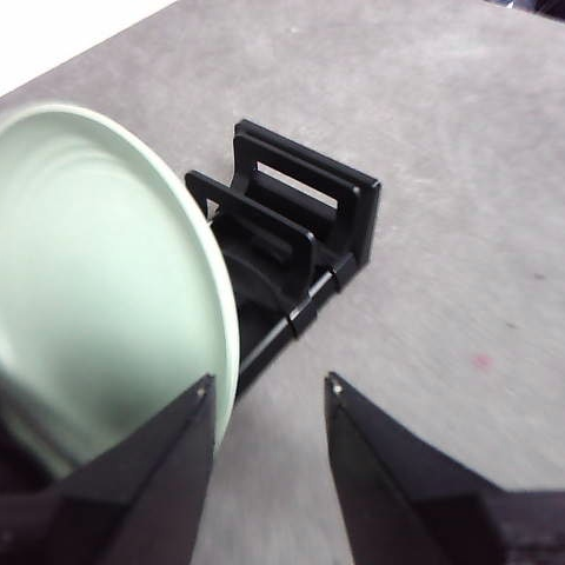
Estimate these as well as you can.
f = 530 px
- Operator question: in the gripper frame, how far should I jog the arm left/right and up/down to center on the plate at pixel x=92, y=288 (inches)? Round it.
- 3in to the left; 1in down
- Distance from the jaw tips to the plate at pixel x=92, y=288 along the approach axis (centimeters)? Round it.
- 13cm
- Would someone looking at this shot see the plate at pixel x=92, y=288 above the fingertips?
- yes
